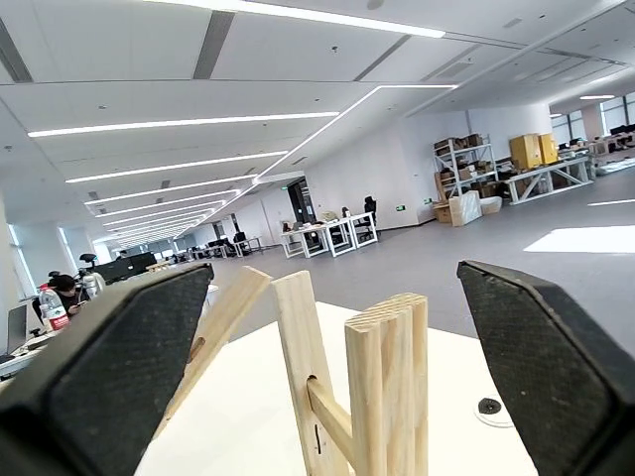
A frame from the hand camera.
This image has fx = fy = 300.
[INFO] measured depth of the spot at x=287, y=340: 10 inches
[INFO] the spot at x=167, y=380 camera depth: 3 inches
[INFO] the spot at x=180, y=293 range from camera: 3 inches
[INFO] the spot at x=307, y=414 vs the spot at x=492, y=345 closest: the spot at x=492, y=345
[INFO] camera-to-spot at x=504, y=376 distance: 3 inches
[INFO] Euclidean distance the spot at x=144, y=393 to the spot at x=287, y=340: 8 inches
